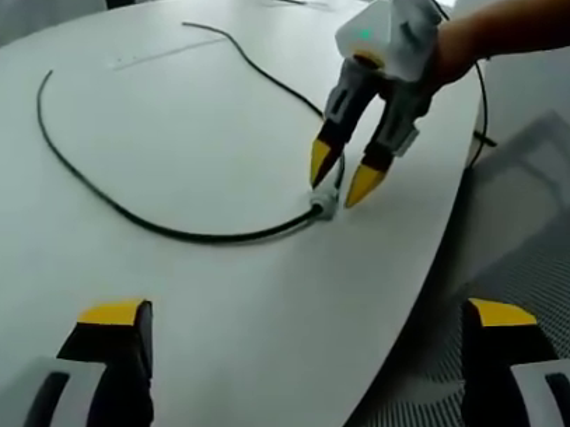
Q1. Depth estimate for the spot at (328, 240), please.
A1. 0.271 metres

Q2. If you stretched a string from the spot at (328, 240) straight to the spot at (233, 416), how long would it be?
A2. 0.173 metres

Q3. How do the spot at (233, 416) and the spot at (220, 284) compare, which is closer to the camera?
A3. the spot at (233, 416)

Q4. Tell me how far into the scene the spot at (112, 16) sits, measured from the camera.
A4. 0.694 metres

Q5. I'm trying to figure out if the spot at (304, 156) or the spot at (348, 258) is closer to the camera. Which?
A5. the spot at (348, 258)

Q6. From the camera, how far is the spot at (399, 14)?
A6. 0.166 metres

